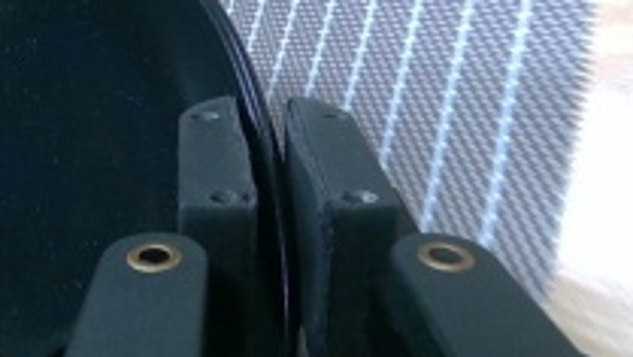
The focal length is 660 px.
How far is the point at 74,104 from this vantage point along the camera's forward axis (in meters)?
0.164

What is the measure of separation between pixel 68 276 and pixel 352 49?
87 mm

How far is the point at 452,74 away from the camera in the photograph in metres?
0.145

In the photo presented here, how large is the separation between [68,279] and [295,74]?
0.076m

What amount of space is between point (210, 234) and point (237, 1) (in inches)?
5.04

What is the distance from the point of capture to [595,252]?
121mm

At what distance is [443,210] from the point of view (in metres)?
0.137

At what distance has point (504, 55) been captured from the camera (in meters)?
0.139

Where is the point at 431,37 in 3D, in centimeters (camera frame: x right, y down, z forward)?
(2.5, -3.2, 15.0)

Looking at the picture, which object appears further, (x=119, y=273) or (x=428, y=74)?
(x=428, y=74)

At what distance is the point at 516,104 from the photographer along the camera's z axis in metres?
0.135

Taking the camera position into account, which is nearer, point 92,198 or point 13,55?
point 92,198

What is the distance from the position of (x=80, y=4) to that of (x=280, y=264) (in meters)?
0.110

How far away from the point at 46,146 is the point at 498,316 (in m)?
0.136

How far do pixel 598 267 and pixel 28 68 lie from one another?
14.5 cm

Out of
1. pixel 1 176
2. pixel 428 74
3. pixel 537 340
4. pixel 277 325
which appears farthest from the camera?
pixel 1 176

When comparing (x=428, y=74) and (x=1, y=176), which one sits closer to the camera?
(x=428, y=74)

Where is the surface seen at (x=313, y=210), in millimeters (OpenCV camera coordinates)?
(-1, 4, 82)

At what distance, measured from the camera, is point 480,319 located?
0.214 ft

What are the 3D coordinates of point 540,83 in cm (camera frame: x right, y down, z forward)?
(4.2, -1.9, 13.4)

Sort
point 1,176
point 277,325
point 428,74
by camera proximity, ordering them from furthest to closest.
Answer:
point 1,176 > point 428,74 > point 277,325

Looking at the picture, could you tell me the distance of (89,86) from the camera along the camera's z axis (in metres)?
0.162

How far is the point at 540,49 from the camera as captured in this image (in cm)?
13.6
